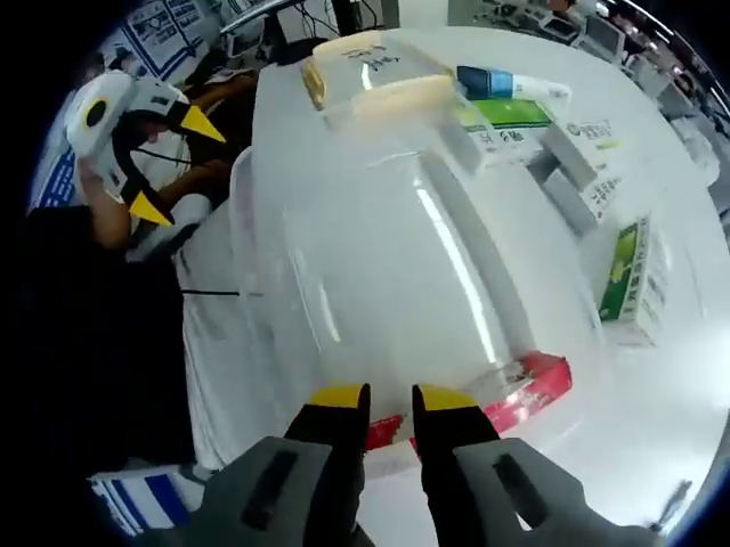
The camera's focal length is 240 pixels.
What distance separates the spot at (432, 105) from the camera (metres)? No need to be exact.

Maybe 0.21 metres.

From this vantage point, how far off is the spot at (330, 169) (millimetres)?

Its depth is about 200 millimetres.

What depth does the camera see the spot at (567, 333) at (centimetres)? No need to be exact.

The camera is 16 centimetres from the spot at (567, 333).

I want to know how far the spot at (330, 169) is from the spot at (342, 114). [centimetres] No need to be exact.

Somewhere around 8 centimetres.

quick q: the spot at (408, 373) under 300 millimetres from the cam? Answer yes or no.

Yes.

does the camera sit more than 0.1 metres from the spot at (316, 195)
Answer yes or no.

Yes.

